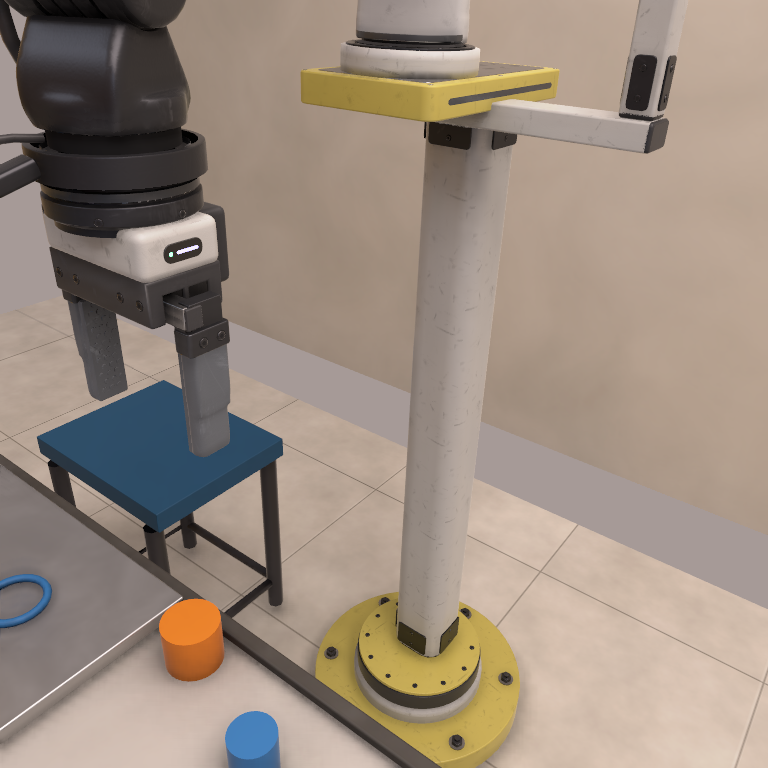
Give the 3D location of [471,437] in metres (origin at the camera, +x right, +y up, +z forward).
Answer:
(0.124, -0.076, 1.001)

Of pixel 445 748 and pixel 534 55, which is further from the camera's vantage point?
pixel 534 55

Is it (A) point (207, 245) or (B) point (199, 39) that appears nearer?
(A) point (207, 245)

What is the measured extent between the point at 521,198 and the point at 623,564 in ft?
2.90

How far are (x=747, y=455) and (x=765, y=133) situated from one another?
702mm

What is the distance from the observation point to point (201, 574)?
1.49 m

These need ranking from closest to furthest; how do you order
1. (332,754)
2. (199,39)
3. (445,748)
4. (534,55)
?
(332,754) < (445,748) < (534,55) < (199,39)

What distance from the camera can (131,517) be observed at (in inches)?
64.51

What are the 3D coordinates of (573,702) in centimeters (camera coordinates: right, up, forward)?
(33.5, -56.3, 124.8)

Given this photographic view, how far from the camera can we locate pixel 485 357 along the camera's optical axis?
95.2cm

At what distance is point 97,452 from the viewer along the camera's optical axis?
1.15 metres

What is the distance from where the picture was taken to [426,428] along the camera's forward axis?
983mm

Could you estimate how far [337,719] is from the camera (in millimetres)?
448

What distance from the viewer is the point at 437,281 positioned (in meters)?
0.88

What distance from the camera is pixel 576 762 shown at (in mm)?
1151

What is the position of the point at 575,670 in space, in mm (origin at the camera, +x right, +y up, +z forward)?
(355, -531, 1308)

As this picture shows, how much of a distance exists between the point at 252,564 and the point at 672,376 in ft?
3.41

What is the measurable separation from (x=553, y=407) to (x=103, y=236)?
171.2 centimetres

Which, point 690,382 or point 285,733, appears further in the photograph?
point 690,382

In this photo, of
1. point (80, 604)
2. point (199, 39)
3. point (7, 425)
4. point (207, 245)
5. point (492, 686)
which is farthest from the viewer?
point (199, 39)

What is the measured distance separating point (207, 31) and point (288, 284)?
2.605 ft

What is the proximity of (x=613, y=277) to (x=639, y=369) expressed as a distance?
23.2cm

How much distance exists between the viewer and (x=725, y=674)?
131.1cm
